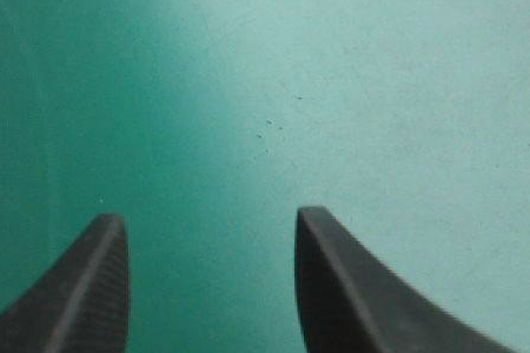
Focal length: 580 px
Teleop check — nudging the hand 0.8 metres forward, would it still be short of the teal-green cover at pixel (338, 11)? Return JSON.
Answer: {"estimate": false}
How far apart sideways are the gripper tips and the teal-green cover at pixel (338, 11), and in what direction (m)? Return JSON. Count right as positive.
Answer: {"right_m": 0.107}
